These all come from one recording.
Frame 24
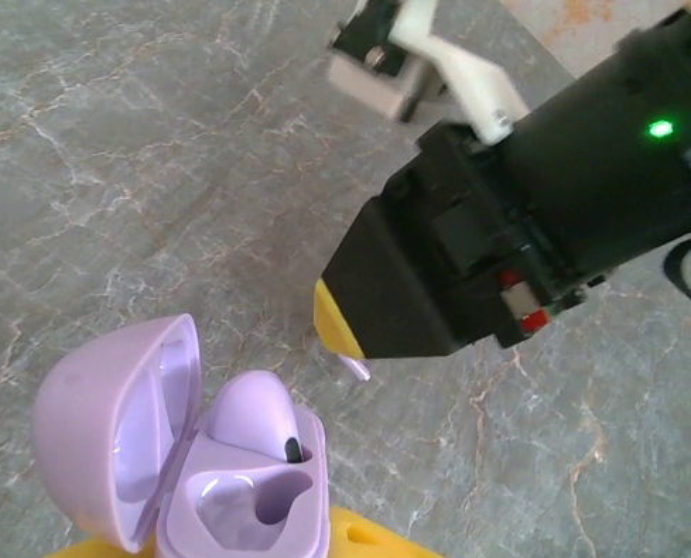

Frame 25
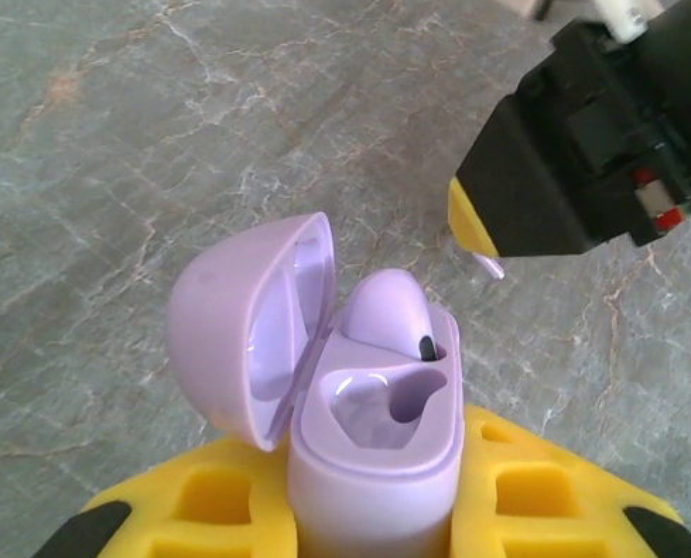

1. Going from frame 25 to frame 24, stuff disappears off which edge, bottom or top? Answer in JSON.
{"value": "bottom"}
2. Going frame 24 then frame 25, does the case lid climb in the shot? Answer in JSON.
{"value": "yes"}
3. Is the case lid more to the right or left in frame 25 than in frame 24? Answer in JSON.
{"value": "right"}
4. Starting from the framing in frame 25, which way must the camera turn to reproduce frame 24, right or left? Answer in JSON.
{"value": "right"}
